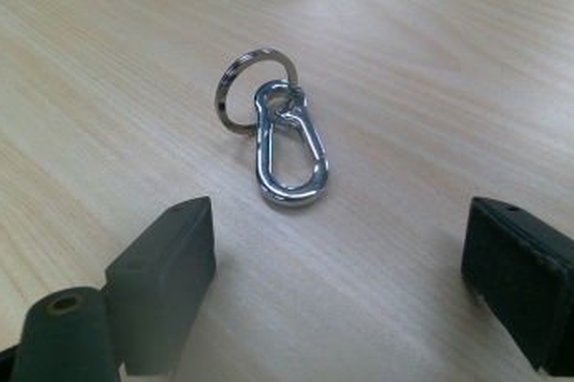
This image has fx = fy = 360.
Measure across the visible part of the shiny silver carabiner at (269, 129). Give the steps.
Actual size ~ 4.8 cm
Edge pixels: (243, 55), (297, 206)
Apparent size = sqrt((297 - 243)**2 + (206 - 55)**2) = 160 px
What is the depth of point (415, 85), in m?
0.142
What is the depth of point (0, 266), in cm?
10.8
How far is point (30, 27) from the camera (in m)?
0.163
